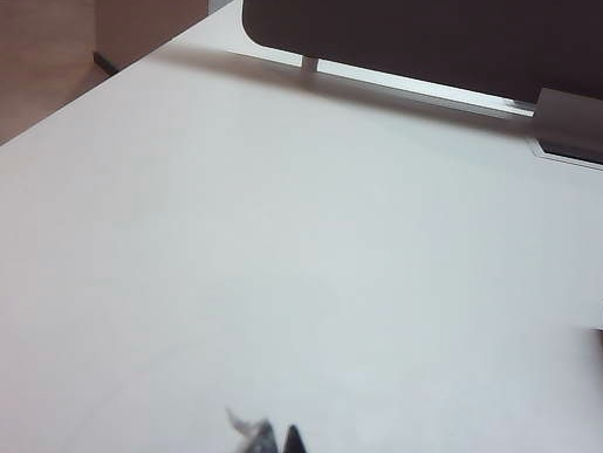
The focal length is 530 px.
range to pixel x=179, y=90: 63 cm
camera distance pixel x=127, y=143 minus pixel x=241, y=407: 23 cm
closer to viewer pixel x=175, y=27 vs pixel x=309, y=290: Pixel x=309, y=290
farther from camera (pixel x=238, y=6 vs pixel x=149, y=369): Pixel x=238, y=6
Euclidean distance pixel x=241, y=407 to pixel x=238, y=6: 96 cm
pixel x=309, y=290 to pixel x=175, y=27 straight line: 213 cm
